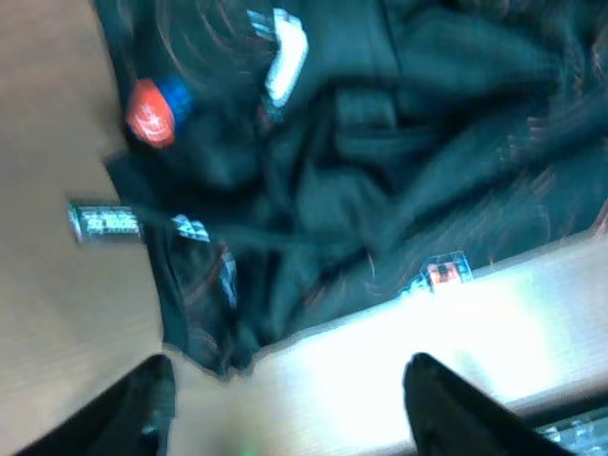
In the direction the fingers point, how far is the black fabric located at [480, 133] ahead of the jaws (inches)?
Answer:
6.2 inches.
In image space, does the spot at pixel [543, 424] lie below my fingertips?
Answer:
Yes.
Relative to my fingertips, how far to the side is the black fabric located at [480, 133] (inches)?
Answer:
Right 4.2 inches.
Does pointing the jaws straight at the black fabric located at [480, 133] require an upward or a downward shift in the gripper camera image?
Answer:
Up.
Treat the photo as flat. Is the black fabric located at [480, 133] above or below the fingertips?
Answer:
Above.
